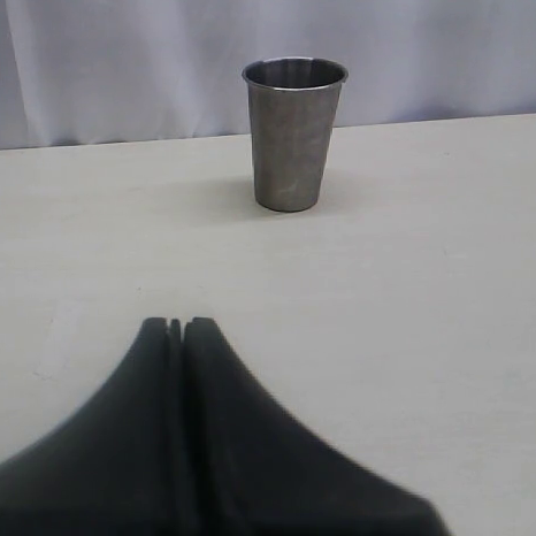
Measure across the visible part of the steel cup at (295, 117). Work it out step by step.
Physical span ≈ 14.1 cm
Endpoints: (295, 58), (295, 212)
Span in pixels = 212 − 58 = 154 px
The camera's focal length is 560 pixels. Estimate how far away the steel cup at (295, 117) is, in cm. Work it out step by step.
Depth = focal length × physical span / span in pixels = 560 × 14.1 / 154 = 51.3 cm
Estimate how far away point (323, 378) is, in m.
0.352
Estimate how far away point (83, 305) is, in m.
0.425
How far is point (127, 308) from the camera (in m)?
0.418
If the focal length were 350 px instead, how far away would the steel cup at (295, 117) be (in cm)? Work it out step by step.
Depth = focal length × physical span / span in pixels = 350 × 14.1 / 154 = 32.0 cm
